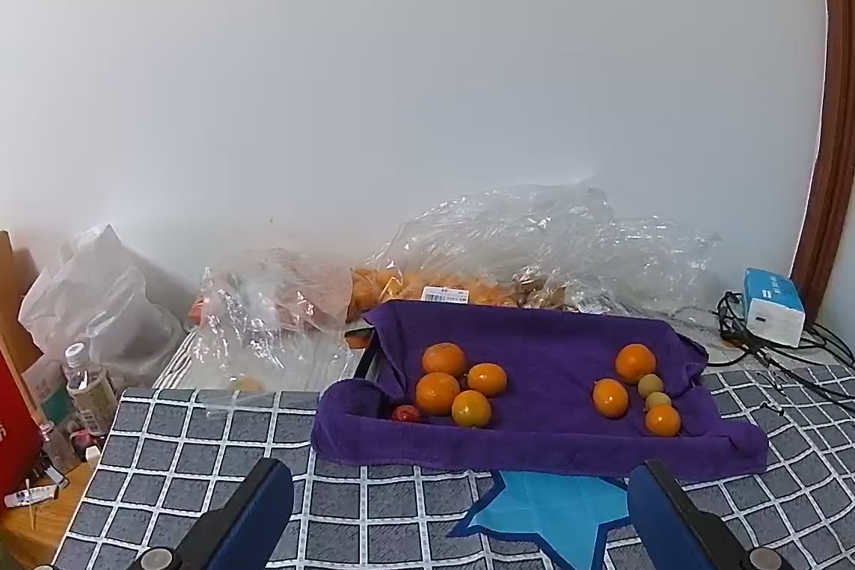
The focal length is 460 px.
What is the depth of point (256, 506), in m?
0.088
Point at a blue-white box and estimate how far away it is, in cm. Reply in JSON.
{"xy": [773, 307], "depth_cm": 52.5}
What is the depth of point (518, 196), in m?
0.578
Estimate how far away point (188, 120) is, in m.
0.507
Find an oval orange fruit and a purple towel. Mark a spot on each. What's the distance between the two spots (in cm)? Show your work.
Oval orange fruit: pixel (437, 391), depth ≈ 39.3 cm
Purple towel: pixel (599, 445), depth ≈ 33.9 cm
Difference in the image plane ≈ 13.3 cm
Depth difference = 39.3 − 33.9 = 5.4 cm
Total distance = √(difference in the image plane² + depth difference²) = √(13.3² + 5.4²) = 14.4 cm
